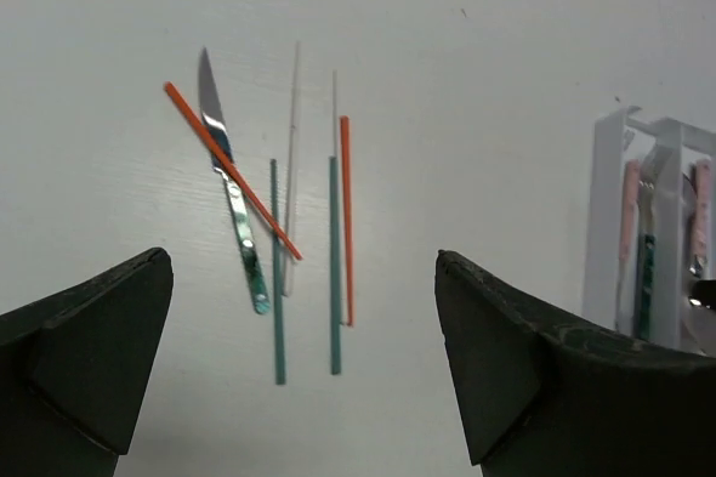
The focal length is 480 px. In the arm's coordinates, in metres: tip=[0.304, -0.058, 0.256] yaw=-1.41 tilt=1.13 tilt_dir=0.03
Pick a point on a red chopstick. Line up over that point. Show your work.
Red chopstick: pixel (170, 87)
Where the gripper would land: (229, 295)
Gap right in the image ≈ -0.058 m
Gap up in the image ≈ 0.171 m
Image right, in the arm's axes = (cos(yaw), sin(yaw)) = (cos(-1.41), sin(-1.41)) = (0.160, -0.987)
Image up, in the arm's axes = (-sin(yaw), cos(yaw)) = (0.987, 0.160)
Move = gap right × image right + gap up × image up = -0.058 × (0.160, -0.987) + 0.171 × (0.987, 0.160) = (0.159, 0.085) m
New position = tip + move = (0.304, -0.058) + (0.159, 0.085) = (0.463, 0.027) m
Distance to move = √(0.159² + 0.085²) = 0.180 m
Lined up to begin with (within 0.02 m)? 0.180 ≥ 0.02, so no
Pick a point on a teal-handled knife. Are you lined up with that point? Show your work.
Teal-handled knife: pixel (208, 87)
Where the gripper would land: (229, 295)
Gap right in the image ≈ -0.028 m
Gap up in the image ≈ 0.176 m
Image right, in the arm's axes = (cos(yaw), sin(yaw)) = (cos(-1.41), sin(-1.41)) = (0.160, -0.987)
Image up, in the arm's axes = (-sin(yaw), cos(yaw)) = (0.987, 0.160)
Move = gap right × image right + gap up × image up = -0.028 × (0.160, -0.987) + 0.176 × (0.987, 0.160) = (0.169, 0.056) m
New position = tip + move = (0.304, -0.058) + (0.169, 0.056) = (0.473, -0.002) m
Distance to move = √(0.169² + 0.056²) = 0.178 m
Lined up (within 0.02 m)? 0.178 ≥ 0.02, so no
